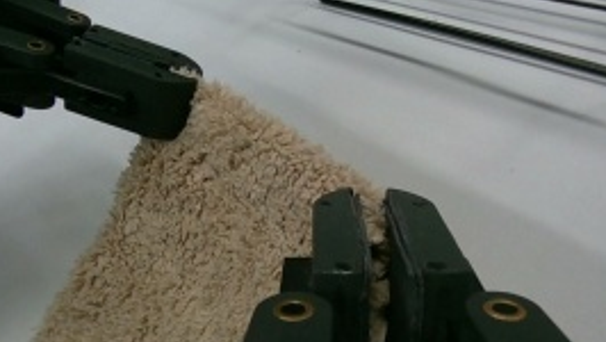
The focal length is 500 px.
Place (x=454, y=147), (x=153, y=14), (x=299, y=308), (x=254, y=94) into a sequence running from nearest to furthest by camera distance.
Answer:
(x=299, y=308)
(x=454, y=147)
(x=254, y=94)
(x=153, y=14)

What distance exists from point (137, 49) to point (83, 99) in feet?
0.082

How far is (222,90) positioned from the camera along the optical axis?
0.549 feet

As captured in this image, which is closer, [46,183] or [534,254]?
[534,254]

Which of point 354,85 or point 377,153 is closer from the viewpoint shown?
point 377,153

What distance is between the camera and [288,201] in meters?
0.133

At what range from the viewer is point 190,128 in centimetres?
16.8

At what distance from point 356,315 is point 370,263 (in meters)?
0.014

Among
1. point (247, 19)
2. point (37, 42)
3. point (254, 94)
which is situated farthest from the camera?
point (247, 19)

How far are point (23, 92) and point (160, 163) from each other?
46 millimetres

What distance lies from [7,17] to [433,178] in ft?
0.535

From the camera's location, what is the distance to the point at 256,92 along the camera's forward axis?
0.927ft

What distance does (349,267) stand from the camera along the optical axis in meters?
0.078

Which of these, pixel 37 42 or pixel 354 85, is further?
pixel 354 85

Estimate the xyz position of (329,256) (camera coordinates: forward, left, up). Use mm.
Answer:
(82, -4, -14)

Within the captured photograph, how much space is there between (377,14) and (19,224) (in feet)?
0.765

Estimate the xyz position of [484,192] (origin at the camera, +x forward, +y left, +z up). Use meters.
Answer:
(0.187, -0.070, -0.008)

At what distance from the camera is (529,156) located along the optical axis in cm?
19.1

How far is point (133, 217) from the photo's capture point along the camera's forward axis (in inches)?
6.88

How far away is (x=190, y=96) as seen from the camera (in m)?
0.167

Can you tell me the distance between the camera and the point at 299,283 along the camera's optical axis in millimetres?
84

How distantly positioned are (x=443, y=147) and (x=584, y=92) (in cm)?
6.2

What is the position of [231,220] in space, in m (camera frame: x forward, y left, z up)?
(0.150, 0.021, -0.015)
